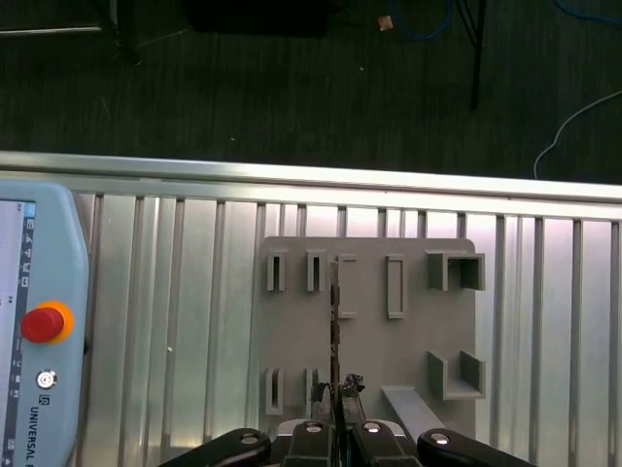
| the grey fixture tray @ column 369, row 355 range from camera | 36.4 centimetres |
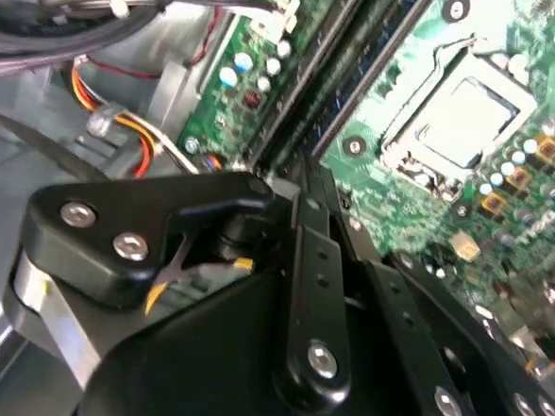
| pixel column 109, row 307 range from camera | 7.3 centimetres |
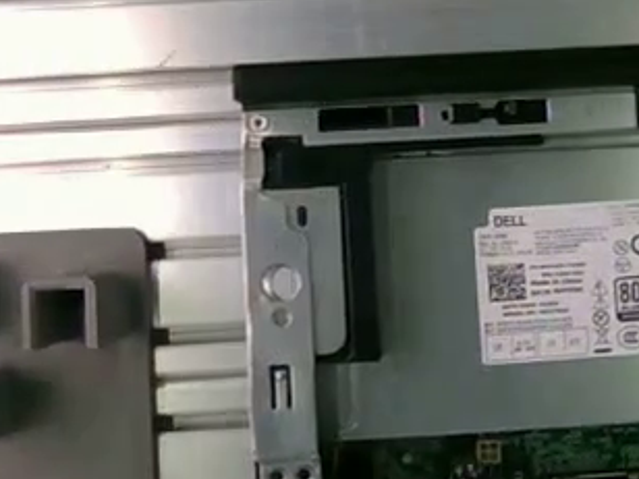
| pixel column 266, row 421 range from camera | 21.4 centimetres |
